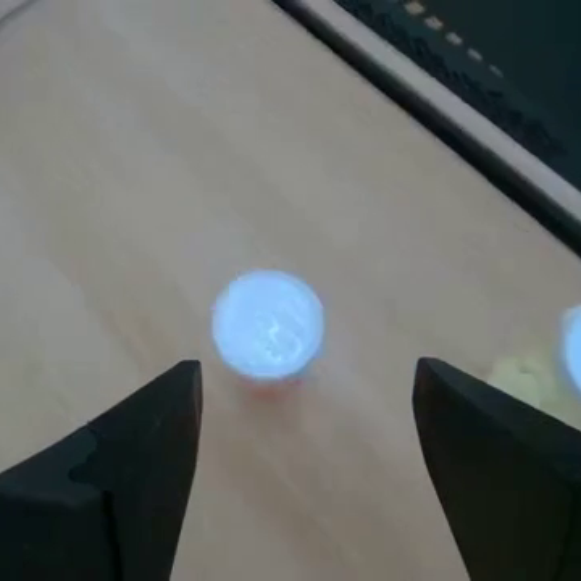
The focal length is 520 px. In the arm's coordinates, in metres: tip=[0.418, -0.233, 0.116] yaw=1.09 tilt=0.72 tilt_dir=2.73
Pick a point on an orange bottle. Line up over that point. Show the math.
Orange bottle: at (268, 330)
Spot straight below the gripper: (304, 424)
Offset right in the picture ≈ -0.009 m
Offset up in the picture ≈ 0.013 m
Picture right, in the arm's axes = (cos(yaw), sin(yaw)) = (cos(1.09), sin(1.09)) = (0.462, 0.887)
Picture up, in the arm's axes = (-sin(yaw), cos(yaw)) = (-0.887, 0.462)
Move = offset right × picture right + offset up × picture up = -0.009 × (0.462, 0.887) + 0.013 × (-0.887, 0.462) = (-0.016, -0.002) m
Goal = tip + move = (0.418, -0.233) + (-0.016, -0.002) = (0.402, -0.235) m
Distance to move = √((-0.016)² + (-0.002)²) = 0.016 m
Lined up before moving (within 0.02 m)? 0.016 < 0.02, so yes
